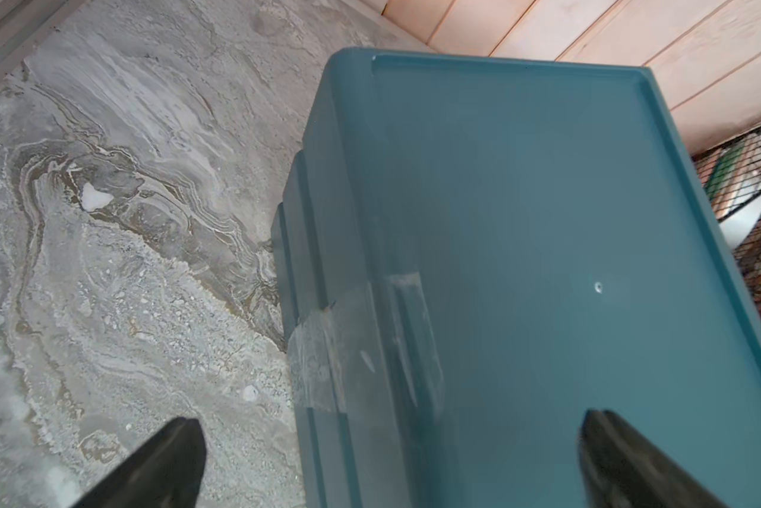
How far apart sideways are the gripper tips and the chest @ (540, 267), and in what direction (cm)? right 5.5 centimetres
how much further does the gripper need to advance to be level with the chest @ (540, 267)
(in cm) approximately 6.0 centimetres
